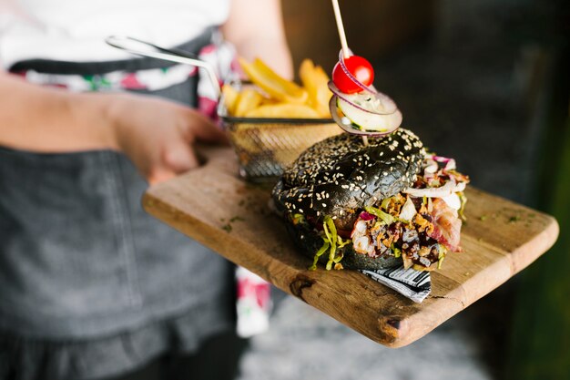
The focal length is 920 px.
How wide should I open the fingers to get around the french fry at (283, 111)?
1.1 centimetres
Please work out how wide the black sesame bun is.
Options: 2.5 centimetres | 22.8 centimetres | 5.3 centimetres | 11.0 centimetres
11.0 centimetres
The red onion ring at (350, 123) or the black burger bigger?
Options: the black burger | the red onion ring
the black burger
